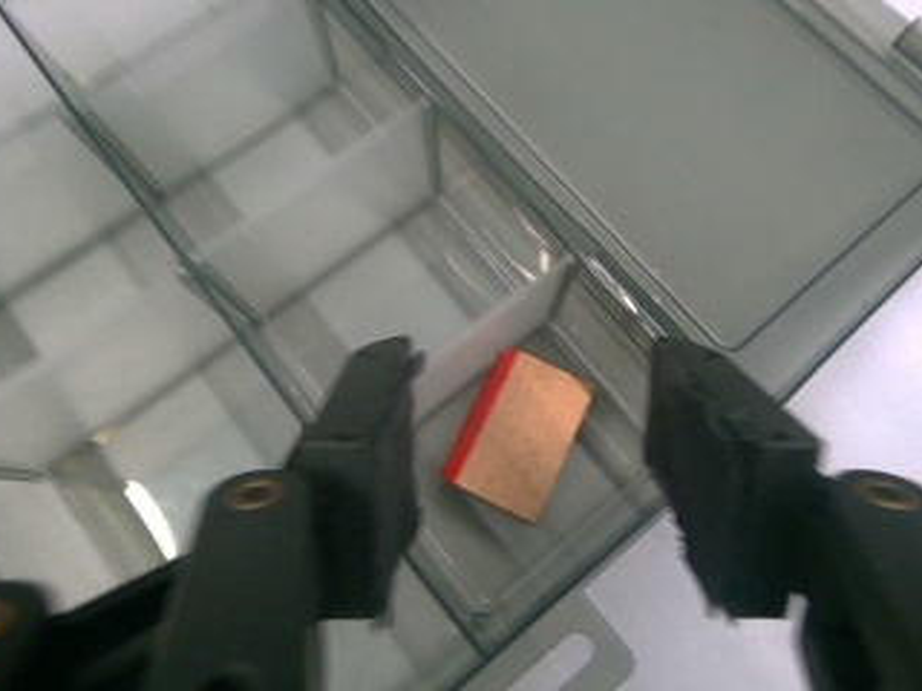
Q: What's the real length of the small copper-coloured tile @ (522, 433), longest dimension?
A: The span of the small copper-coloured tile @ (522, 433) along its longest direction is 3.6 cm.
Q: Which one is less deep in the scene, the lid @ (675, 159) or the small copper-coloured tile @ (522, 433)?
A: Between the small copper-coloured tile @ (522, 433) and the lid @ (675, 159), the nearer to the camera turns out to be the small copper-coloured tile.
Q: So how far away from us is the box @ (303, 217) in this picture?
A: In camera coordinates, the box @ (303, 217) has a depth of 14.2 cm.
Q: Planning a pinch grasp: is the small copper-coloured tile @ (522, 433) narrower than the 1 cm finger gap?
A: No
